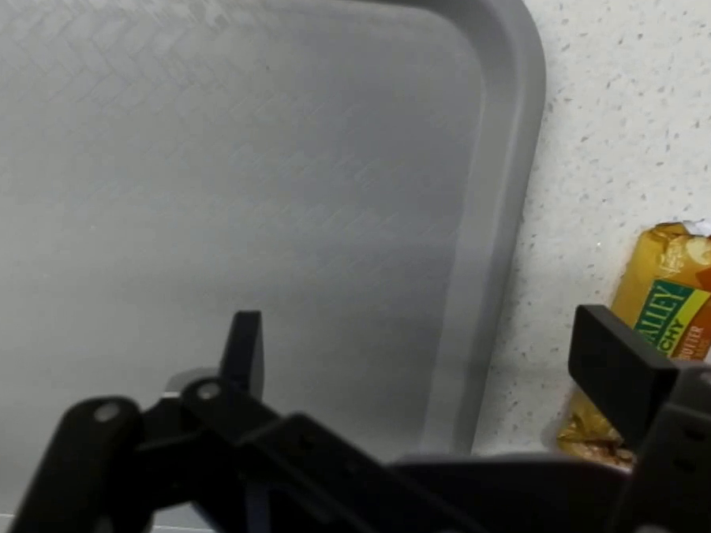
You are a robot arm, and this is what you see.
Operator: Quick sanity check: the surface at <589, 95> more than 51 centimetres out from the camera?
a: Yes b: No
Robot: b
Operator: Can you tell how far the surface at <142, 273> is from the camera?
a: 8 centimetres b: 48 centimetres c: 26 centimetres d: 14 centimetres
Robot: c
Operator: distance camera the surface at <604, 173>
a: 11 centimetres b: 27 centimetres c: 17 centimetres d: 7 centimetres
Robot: b
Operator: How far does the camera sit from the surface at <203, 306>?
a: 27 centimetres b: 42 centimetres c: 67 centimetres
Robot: a
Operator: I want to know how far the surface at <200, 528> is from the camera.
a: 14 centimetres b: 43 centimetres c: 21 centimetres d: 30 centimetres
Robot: d
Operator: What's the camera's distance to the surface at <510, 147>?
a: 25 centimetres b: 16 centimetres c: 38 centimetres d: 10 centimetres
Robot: a
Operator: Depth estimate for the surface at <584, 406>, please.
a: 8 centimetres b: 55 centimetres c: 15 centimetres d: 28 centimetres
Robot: d
